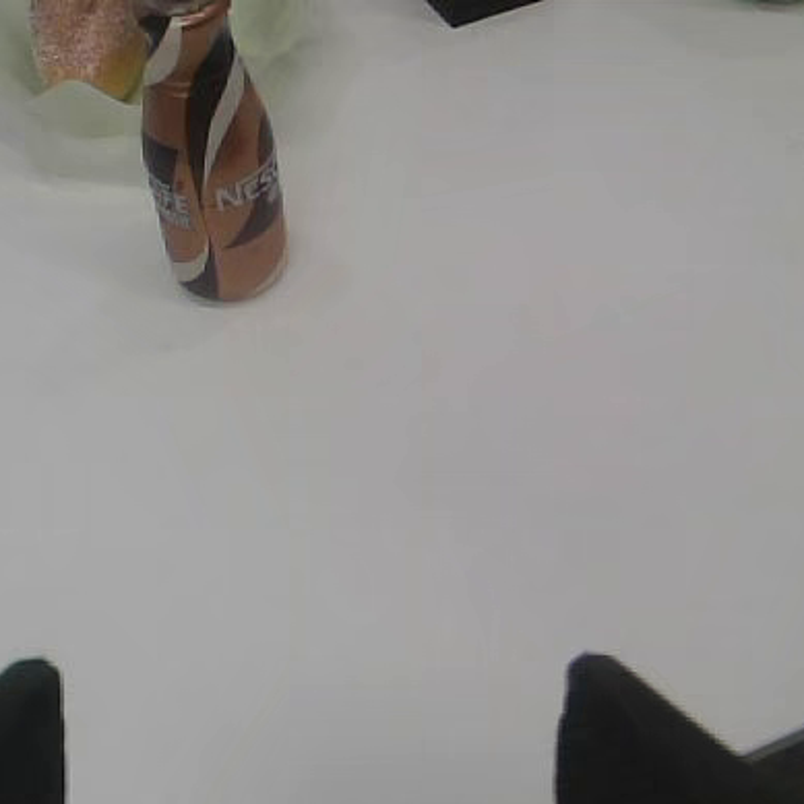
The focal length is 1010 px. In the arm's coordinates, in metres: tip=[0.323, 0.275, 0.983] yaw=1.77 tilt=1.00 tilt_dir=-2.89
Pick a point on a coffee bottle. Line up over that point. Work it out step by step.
Coffee bottle: at (215, 187)
Going straight down, the gripper lands: below the image
Offset right in the image: about -0.049 m
Offset up in the image: about 0.302 m
Image right, in the arm's axes = (cos(yaw), sin(yaw)) = (cos(1.77), sin(1.77)) = (-0.198, 0.980)
Image up, in the arm's axes = (-sin(yaw), cos(yaw)) = (-0.980, -0.198)
Move = offset right * image right + offset up * image up = -0.049 * (-0.198, 0.980) + 0.302 * (-0.980, -0.198) = (-0.286, -0.108) m
Goal = tip + move = (0.323, 0.275) + (-0.286, -0.108) = (0.037, 0.167) m
Distance to move = sqrt((-0.286)^2 + (-0.108)^2) = 0.306 m
Lined up before moving (within 0.02 m)? 0.306 >= 0.02, so no
